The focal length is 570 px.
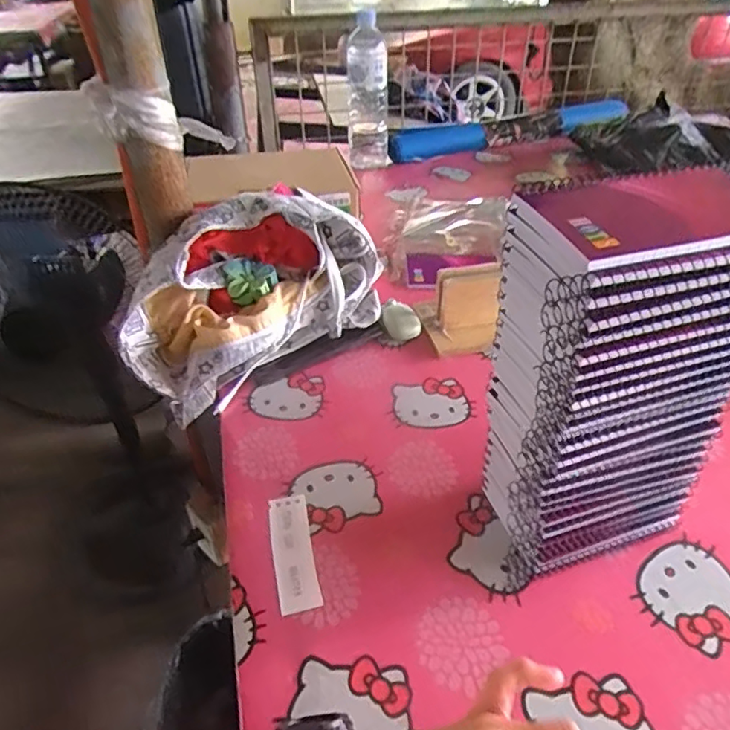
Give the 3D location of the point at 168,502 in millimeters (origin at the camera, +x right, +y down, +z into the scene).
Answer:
(-506, 355, 1461)

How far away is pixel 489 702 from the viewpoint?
294mm

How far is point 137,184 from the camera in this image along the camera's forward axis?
696mm

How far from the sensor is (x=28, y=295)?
98.1cm

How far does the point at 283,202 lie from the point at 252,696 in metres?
0.480

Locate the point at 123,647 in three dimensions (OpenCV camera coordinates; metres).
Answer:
(-0.543, 0.637, 1.279)

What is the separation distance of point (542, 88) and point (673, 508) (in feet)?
3.780

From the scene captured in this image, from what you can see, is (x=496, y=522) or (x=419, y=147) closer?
(x=496, y=522)

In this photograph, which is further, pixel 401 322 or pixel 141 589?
pixel 141 589

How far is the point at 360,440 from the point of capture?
55.8 cm

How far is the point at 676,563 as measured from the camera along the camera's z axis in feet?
1.468

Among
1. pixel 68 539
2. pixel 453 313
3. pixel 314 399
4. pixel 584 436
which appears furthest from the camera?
pixel 68 539

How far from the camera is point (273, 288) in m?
0.643

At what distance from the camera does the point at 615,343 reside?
11.76 inches

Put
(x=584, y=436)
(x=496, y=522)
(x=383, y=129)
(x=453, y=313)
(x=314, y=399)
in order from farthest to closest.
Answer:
(x=383, y=129) → (x=453, y=313) → (x=314, y=399) → (x=496, y=522) → (x=584, y=436)

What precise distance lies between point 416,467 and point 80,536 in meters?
1.255

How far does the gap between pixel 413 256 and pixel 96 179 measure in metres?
0.986

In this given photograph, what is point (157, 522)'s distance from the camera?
144.1 cm

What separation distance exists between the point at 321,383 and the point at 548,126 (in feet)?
3.026

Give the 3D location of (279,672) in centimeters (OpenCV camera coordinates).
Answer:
(-5.9, 21.2, 39.2)

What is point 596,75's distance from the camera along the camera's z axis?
1.297 m

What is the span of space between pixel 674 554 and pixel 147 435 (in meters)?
1.475

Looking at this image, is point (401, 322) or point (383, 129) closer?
point (401, 322)
